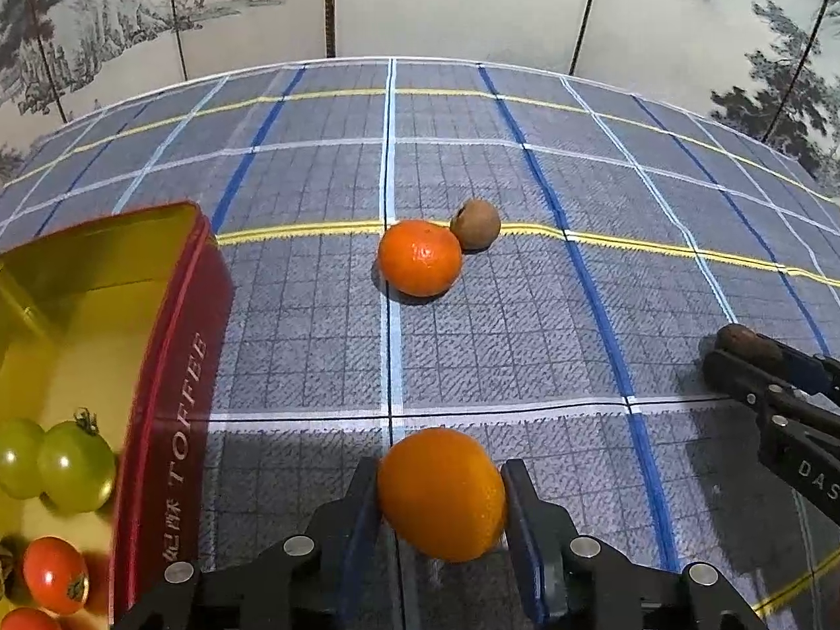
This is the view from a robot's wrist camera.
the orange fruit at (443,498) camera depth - 95 millimetres
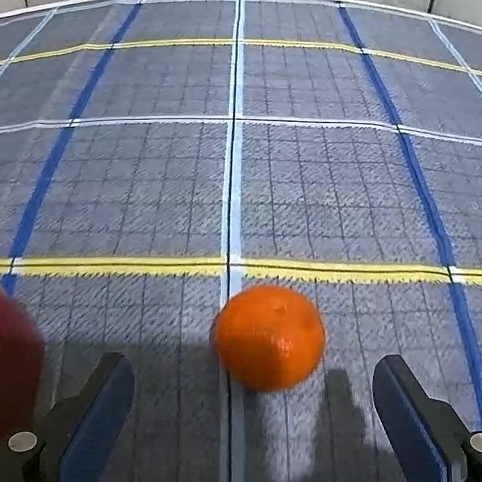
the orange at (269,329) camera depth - 127 millimetres
